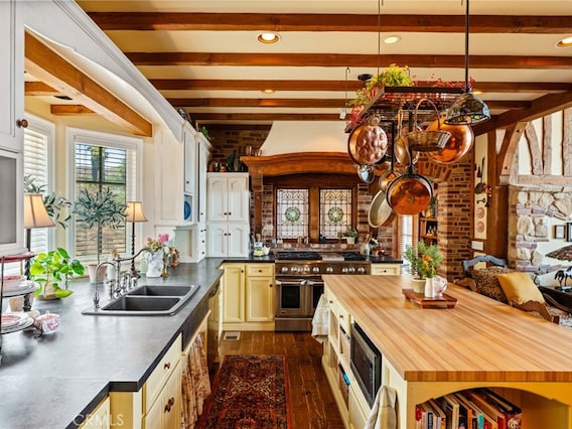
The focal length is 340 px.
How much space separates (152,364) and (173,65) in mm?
2532

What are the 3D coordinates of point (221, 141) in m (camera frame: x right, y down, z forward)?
(-1.03, -1.15, 5.39)

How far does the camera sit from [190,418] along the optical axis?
222 cm

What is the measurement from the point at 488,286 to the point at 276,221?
2988 mm

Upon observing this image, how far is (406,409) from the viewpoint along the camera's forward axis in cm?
144

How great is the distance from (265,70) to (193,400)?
9.41 ft

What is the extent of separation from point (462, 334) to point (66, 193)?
3.28 m

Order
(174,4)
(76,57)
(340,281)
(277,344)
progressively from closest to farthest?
(76,57), (174,4), (340,281), (277,344)

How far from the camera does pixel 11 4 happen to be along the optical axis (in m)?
1.17

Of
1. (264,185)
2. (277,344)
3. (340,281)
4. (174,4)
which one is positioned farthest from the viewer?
(264,185)

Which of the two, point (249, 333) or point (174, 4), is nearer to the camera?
point (174, 4)

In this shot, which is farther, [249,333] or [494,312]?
[249,333]

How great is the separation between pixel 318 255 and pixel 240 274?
118 cm

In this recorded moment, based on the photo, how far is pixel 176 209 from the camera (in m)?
3.60

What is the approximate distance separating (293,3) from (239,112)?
8.54ft

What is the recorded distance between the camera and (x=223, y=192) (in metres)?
4.82

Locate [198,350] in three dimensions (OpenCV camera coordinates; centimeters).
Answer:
(-64, 100, 249)

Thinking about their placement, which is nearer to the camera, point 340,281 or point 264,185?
point 340,281

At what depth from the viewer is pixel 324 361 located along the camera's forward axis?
11.3ft

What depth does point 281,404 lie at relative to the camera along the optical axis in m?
2.80

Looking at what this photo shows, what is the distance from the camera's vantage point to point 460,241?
17.4ft

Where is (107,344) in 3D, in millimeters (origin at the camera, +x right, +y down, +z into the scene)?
(-850, 620, 1607)

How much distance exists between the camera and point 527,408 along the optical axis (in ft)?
5.41
